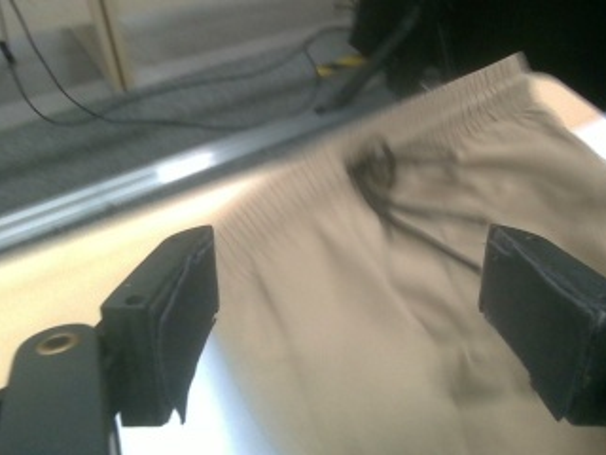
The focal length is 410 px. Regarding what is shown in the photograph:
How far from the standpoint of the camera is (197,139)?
1241 millimetres

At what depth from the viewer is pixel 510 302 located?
8.8 cm

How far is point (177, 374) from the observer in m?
0.074

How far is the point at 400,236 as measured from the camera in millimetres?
314

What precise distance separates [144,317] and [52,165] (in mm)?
1257

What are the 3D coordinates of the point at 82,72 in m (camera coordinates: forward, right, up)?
(1.340, -0.718, 0.502)

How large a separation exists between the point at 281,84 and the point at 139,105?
0.475 meters

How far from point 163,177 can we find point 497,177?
972 mm

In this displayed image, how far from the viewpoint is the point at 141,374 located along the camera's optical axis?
0.218 feet

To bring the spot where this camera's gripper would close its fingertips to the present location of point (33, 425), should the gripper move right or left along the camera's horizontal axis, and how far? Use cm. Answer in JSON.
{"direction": "left", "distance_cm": 4.4}

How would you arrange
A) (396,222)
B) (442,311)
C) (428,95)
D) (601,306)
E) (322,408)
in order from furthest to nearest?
1. (428,95)
2. (396,222)
3. (442,311)
4. (322,408)
5. (601,306)

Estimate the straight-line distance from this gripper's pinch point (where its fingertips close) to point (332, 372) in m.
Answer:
0.156

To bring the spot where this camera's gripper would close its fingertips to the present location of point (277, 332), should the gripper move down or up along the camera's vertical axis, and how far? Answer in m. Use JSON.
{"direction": "down", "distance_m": 0.058}

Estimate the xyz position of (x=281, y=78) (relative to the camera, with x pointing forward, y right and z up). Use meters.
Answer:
(1.453, -0.076, 0.526)

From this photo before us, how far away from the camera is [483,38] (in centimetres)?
117.3

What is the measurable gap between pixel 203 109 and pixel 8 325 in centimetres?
115.7

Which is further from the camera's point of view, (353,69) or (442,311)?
(353,69)

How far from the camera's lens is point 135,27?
151.2 cm

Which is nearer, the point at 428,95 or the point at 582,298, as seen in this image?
the point at 582,298

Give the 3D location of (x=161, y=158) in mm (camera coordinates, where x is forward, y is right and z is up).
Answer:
(1183, -404, 198)

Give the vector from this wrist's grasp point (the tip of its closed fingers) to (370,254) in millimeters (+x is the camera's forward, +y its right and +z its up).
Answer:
(188, 38, -13)

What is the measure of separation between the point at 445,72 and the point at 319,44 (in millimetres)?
529

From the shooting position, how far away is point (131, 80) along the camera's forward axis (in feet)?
4.371

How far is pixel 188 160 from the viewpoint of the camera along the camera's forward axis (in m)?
1.185

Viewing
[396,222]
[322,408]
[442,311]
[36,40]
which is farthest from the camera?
[36,40]

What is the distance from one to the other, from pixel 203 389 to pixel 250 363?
0.030m

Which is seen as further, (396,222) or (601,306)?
(396,222)
